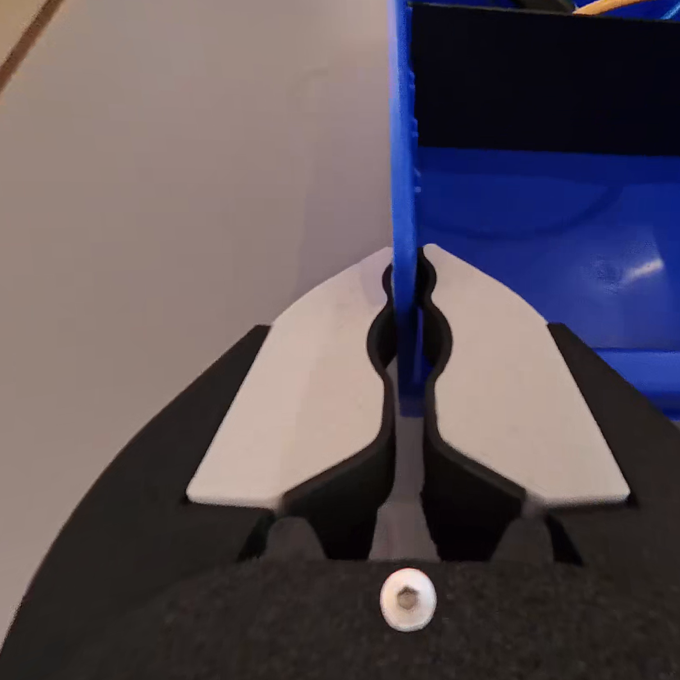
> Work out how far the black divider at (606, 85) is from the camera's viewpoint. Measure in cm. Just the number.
17.8
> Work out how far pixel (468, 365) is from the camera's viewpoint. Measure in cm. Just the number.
8.3
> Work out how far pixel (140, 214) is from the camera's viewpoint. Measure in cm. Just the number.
27.1
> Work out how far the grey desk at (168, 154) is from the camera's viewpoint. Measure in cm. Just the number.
28.4
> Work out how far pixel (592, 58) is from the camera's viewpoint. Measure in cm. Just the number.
16.7
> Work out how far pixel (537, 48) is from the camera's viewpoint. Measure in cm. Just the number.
16.7
